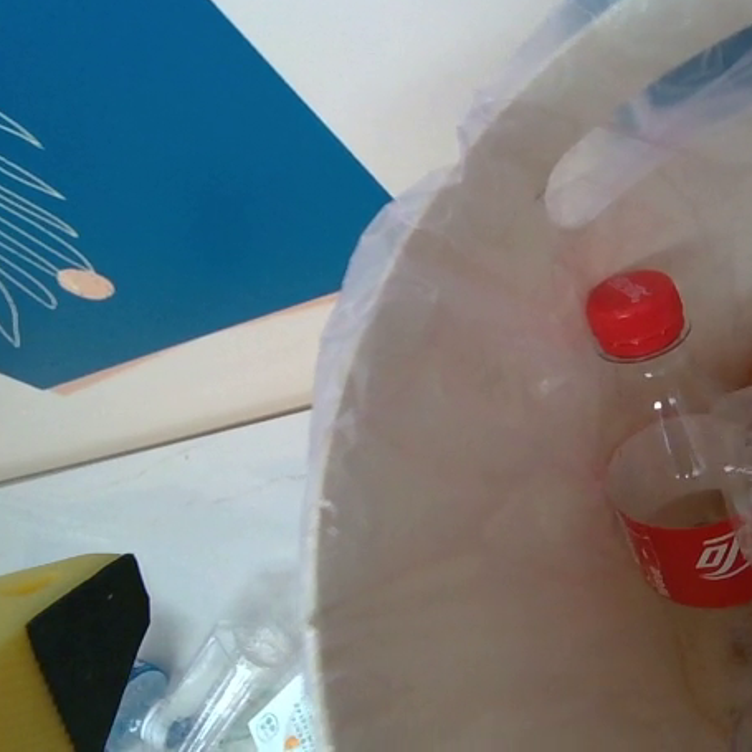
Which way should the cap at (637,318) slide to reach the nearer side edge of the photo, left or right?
Right
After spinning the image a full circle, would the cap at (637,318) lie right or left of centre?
Right
